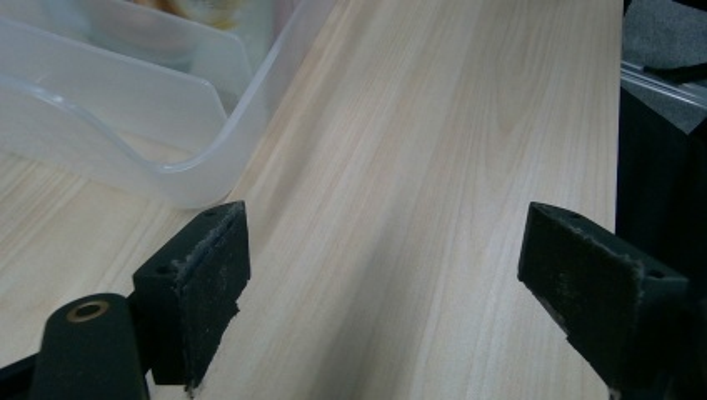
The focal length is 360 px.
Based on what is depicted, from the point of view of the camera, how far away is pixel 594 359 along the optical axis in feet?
0.242

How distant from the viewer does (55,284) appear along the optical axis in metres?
0.150

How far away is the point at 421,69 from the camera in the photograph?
0.770ft

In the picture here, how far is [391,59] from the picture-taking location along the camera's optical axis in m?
0.237

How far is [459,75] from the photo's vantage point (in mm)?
235

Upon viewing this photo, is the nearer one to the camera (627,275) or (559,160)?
(627,275)

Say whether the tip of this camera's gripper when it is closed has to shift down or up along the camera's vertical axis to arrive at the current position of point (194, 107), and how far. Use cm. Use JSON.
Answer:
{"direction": "up", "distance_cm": 4.6}

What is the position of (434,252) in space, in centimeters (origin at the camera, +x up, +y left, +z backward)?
(-2.6, -4.0, -17.9)

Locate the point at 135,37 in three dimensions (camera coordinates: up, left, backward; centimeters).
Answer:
(9.6, 12.8, -21.1)

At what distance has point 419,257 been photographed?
177 millimetres

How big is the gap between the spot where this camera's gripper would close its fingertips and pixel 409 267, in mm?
68

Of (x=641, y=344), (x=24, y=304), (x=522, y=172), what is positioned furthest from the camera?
(x=522, y=172)

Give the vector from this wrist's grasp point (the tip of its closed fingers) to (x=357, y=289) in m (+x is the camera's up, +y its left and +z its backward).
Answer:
(-0.034, 0.008, -0.054)

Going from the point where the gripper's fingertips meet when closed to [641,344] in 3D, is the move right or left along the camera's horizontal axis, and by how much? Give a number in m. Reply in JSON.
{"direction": "right", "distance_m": 0.043}

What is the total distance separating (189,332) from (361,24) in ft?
0.777

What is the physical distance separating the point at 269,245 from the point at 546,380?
138 millimetres

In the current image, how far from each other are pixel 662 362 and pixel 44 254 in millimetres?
213

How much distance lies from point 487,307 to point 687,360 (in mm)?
109

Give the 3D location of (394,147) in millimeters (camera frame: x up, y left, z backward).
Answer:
(30, -23, -205)

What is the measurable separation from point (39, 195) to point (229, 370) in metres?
0.126

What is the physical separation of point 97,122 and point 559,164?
0.221m

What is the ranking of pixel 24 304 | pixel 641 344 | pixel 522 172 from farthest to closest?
pixel 522 172
pixel 24 304
pixel 641 344

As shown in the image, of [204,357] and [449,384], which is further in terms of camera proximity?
[449,384]

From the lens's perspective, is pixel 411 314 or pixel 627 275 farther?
pixel 411 314

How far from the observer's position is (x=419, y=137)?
21.0 centimetres

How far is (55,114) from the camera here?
0.332 feet

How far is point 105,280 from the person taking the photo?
153 mm
